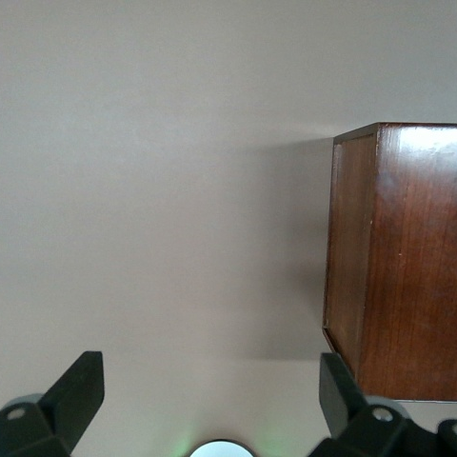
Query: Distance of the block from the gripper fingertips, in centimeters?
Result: 37.2 cm
